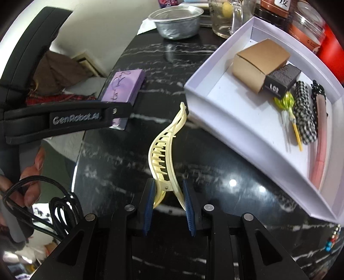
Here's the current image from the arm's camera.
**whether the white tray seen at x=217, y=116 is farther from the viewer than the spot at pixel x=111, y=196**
Nope

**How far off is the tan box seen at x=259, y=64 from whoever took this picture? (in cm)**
9.7 centimeters

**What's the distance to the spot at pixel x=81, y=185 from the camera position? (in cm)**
16.1 centimeters

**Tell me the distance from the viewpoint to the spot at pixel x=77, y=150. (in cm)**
52.6 centimeters

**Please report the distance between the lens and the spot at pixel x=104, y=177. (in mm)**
154 millimeters

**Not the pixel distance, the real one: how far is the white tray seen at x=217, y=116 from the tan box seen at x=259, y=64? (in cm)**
8.7 centimeters

